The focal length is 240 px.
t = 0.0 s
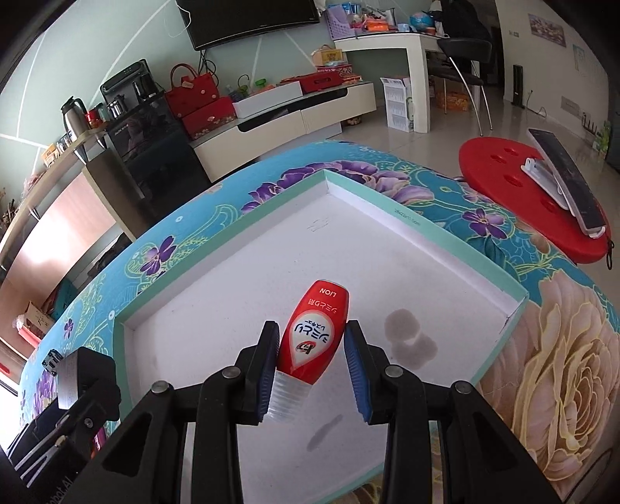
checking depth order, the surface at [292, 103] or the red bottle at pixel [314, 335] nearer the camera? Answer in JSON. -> {"answer": "red bottle at pixel [314, 335]"}
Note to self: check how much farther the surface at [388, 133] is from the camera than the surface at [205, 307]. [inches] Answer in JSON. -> {"answer_in": 46.2}
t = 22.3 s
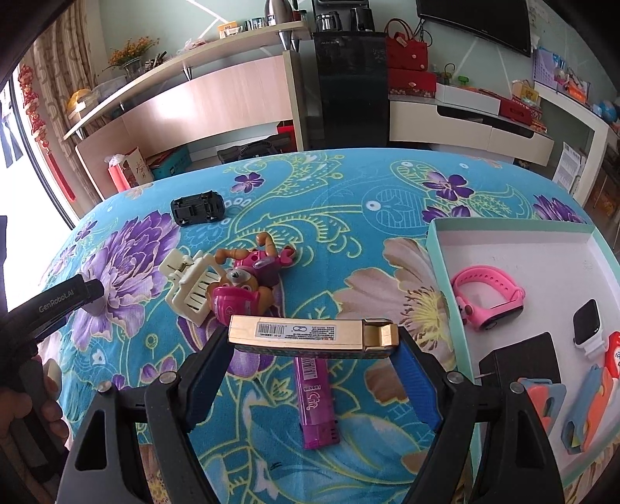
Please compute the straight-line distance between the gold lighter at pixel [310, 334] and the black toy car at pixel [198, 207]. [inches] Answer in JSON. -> {"answer_in": 8.1}
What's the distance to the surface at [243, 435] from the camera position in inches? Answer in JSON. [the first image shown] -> {"answer_in": 5.0}
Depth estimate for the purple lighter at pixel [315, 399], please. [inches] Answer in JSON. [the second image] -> {"answer_in": 4.7}
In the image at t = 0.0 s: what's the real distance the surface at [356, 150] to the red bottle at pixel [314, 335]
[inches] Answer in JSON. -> {"answer_in": 12.8}
